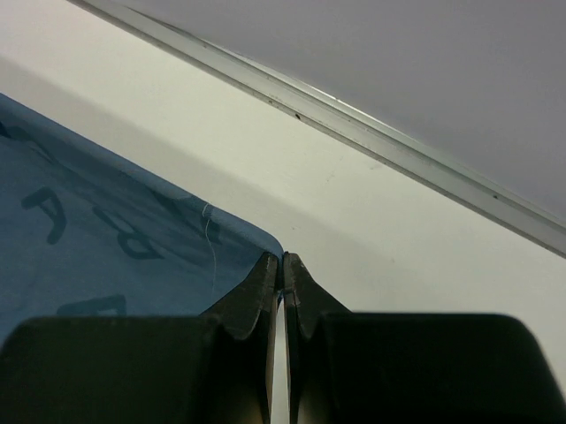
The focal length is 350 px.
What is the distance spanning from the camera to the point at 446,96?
0.301 metres

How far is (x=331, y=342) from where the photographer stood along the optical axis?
0.032 m

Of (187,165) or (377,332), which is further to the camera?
(187,165)

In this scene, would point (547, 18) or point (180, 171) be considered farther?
point (180, 171)

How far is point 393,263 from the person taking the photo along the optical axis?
0.328 m

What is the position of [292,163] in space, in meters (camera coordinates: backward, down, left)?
(-0.355, -0.048, -0.013)

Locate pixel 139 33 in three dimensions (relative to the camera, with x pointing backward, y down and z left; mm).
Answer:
(-402, -207, 164)

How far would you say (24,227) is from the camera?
29.9 centimetres

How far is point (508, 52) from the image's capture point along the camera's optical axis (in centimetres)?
24.4

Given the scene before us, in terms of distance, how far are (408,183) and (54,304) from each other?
342 mm

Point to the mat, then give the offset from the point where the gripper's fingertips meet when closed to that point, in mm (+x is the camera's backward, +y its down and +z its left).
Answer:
[132, 238], offset (-151, 4, 128)

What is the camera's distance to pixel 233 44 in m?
0.384

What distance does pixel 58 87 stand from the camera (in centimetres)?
36.2

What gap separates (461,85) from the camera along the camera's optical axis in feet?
0.934

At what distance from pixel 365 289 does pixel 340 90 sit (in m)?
0.202

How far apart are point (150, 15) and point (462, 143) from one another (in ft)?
1.237

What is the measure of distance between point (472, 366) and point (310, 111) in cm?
37.2

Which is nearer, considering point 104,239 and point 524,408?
point 524,408
